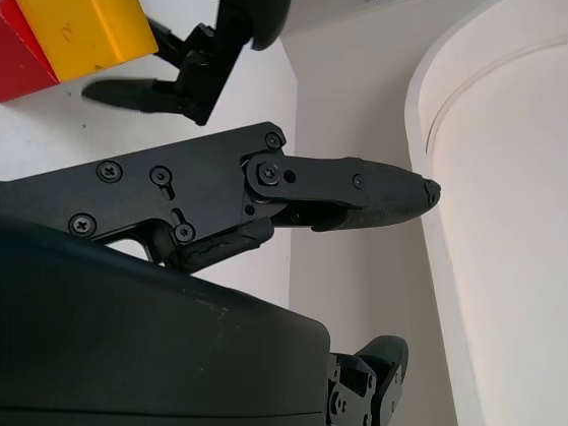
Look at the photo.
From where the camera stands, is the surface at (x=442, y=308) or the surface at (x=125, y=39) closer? the surface at (x=125, y=39)
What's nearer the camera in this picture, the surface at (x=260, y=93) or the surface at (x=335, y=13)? the surface at (x=260, y=93)
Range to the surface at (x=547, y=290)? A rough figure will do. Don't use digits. fifty-two centimetres
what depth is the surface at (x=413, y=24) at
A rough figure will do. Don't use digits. one hundred centimetres
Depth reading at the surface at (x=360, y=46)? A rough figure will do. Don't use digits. one hundred four centimetres
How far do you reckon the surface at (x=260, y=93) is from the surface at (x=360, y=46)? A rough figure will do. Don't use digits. forty-one centimetres
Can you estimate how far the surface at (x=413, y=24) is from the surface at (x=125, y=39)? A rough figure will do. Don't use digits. ninety-five centimetres
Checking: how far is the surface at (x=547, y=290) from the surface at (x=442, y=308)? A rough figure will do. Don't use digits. nineteen centimetres
